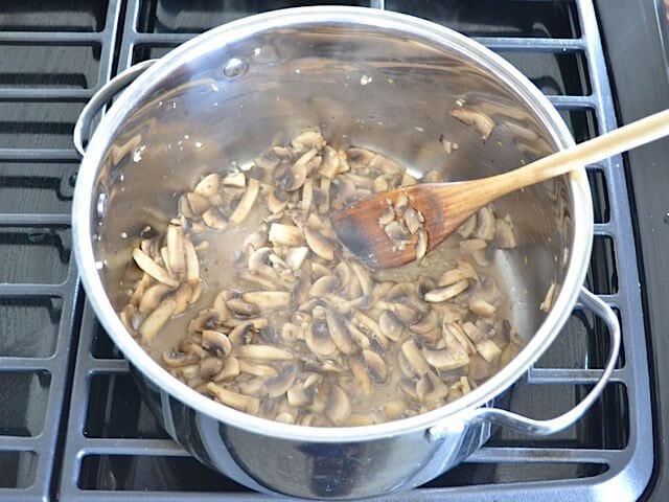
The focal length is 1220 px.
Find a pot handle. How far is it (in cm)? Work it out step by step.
Pixel: (571, 413)
Edge pixels: (431, 440), (619, 334)
Apparent size = sqrt((619 - 431)**2 + (440 - 334)**2) = 216 px
Real size ~ 9.8 cm
Depth = focal length * real size / apparent size = 1220 * 9.8 / 216 = 55.4 cm
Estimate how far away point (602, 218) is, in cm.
67.8
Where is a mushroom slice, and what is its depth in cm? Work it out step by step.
Pixel: (263, 352)
Edge pixels: (236, 350), (294, 358)
Apparent size = sqrt((294 - 236)**2 + (358 - 350)**2) = 59 px
Real size ~ 3.1 cm
Depth = focal length * real size / apparent size = 1220 * 3.1 / 59 = 64.1 cm
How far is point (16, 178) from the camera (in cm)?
70.2
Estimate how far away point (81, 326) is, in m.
0.636
